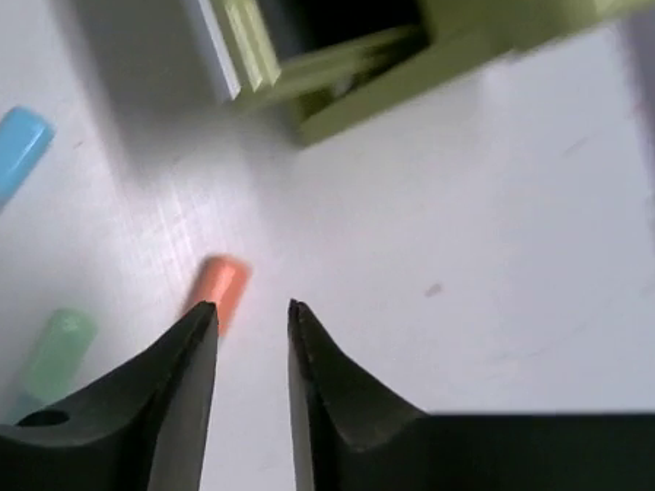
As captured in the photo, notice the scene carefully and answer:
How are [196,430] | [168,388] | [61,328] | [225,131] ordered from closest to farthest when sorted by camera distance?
1. [168,388]
2. [196,430]
3. [61,328]
4. [225,131]

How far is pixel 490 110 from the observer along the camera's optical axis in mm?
410

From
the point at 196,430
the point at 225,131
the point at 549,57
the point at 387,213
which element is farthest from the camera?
the point at 549,57

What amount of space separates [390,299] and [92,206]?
19.1 cm

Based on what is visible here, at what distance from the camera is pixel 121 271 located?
11.87 inches

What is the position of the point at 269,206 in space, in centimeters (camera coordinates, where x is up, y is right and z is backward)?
(2.3, -3.5, -33.8)

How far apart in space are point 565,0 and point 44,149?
0.785ft

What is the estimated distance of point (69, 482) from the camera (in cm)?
4.6

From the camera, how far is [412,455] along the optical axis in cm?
3.8

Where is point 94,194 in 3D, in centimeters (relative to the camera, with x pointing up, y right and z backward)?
(2.7, -12.5, -29.6)

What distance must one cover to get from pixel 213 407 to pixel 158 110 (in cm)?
17.1

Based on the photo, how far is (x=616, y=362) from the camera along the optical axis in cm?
45.7

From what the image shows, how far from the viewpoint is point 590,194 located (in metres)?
0.449

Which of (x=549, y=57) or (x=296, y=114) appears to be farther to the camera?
(x=549, y=57)

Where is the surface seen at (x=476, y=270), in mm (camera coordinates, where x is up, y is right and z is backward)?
(-17, 101, -402)

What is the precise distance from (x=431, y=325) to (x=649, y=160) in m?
0.244

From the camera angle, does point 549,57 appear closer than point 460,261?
No

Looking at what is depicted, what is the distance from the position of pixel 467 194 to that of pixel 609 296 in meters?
0.151

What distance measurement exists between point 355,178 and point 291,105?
6.2 cm

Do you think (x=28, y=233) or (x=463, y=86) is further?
(x=463, y=86)

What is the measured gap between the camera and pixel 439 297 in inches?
15.31

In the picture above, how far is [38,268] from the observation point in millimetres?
284

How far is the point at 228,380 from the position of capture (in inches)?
12.83
